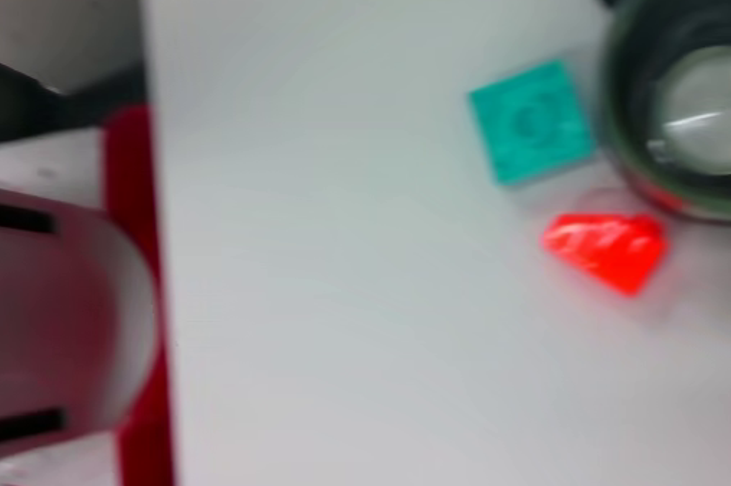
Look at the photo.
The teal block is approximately three centimetres in width.
